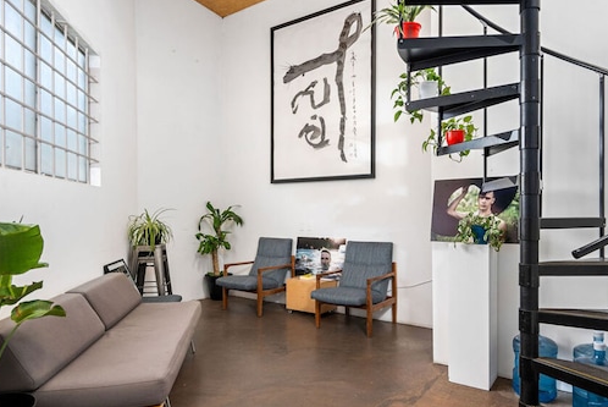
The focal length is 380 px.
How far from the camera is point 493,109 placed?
2874 mm

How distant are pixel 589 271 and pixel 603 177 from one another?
918 mm

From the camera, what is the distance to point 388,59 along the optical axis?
450cm

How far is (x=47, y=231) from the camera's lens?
2849 millimetres

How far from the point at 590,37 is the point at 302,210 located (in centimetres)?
361

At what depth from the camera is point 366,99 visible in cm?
469

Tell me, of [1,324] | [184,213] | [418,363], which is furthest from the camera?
[184,213]

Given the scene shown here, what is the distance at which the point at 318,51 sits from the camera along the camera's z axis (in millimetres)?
5146

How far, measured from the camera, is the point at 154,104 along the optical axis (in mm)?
5093

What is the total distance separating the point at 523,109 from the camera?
6.46 ft

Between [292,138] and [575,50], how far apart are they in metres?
3.48

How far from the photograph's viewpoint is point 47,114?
312cm

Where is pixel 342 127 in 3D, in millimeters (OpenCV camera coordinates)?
(505, -965, 4880)

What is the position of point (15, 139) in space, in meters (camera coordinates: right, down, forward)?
(-1.92, -0.42, 2.72)

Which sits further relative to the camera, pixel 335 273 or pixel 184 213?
pixel 184 213

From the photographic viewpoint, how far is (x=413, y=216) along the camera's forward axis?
14.0ft

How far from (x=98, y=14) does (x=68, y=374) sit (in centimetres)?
337

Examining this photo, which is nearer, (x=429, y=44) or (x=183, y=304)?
(x=429, y=44)

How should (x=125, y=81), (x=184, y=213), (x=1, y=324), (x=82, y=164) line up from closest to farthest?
(x=1, y=324) → (x=82, y=164) → (x=125, y=81) → (x=184, y=213)

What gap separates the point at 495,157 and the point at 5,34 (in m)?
3.49

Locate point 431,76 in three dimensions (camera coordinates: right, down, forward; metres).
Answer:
(0.93, -0.91, 2.71)

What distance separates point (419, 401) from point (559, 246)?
1.47 m
